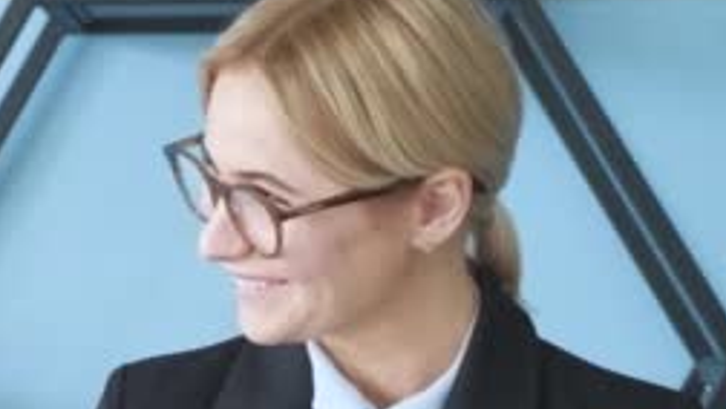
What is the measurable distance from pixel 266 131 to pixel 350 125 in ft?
0.17

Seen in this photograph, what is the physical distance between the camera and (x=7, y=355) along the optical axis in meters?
2.44

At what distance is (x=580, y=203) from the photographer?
8.09 ft

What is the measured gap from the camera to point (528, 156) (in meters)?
2.47

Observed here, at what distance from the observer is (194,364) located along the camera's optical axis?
5.64 feet

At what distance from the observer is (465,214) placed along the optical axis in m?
1.63

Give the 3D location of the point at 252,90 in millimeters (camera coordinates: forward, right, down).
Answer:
(1559, -69, -71)

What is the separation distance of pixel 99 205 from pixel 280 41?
92 centimetres

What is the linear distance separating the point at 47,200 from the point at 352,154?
0.94 metres

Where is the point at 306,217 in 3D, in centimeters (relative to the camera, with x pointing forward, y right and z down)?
(157, -4, 1)

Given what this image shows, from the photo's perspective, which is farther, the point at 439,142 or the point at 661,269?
the point at 661,269

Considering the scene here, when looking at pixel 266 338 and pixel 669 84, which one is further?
pixel 669 84

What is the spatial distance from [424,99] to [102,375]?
3.17 feet

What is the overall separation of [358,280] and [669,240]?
828 mm

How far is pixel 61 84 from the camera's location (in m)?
2.46

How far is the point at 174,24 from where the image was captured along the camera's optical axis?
7.98 ft

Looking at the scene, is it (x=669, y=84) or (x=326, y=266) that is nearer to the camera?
(x=326, y=266)

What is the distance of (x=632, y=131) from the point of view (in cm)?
246

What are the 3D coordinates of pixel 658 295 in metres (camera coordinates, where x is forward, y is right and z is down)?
(2.38, 0.28, 0.09)

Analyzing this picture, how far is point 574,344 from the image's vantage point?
2.47 meters

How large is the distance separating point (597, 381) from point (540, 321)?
78 centimetres
